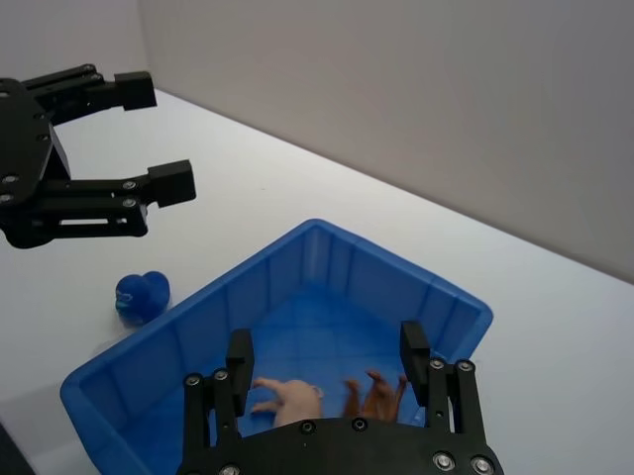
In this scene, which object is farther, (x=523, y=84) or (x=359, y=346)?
(x=523, y=84)

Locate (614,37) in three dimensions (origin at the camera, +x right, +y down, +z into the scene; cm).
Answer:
(27.9, -18.8, 36.1)

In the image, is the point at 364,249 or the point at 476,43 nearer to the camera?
the point at 364,249

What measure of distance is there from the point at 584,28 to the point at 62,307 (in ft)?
1.831

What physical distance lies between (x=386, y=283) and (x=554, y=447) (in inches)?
6.76

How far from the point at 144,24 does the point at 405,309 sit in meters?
0.760

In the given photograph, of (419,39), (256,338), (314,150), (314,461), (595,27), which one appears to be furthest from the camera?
(314,150)

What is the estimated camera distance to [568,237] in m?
0.466

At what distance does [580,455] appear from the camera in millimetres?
282

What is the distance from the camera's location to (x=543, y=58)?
40.1 centimetres

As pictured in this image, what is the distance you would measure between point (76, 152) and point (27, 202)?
520mm

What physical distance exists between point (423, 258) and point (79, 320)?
0.354 meters

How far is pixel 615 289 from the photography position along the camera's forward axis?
1.414 feet

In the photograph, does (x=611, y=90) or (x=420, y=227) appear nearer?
(x=611, y=90)

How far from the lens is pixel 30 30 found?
2.089ft

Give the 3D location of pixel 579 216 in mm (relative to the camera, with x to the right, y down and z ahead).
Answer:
(306, -25, 448)

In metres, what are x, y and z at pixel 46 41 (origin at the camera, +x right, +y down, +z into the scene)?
(-0.457, -0.336, 0.657)

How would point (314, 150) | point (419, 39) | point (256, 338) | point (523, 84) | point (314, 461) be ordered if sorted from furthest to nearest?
point (314, 150), point (419, 39), point (523, 84), point (256, 338), point (314, 461)

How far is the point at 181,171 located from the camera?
0.556 ft

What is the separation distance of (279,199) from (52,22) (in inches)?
20.55

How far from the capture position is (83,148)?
598 millimetres

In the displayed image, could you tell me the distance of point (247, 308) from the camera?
32.8 cm

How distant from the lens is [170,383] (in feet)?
0.942
